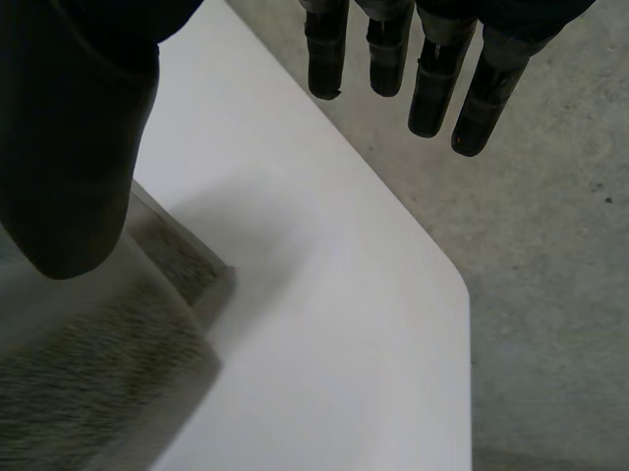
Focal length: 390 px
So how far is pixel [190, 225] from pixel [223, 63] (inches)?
I'd say 10 inches.
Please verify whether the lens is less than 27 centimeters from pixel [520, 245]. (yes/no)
No
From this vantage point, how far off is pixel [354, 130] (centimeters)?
56 centimeters from the camera.
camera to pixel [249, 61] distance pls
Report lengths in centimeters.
It's about 49 centimeters away.
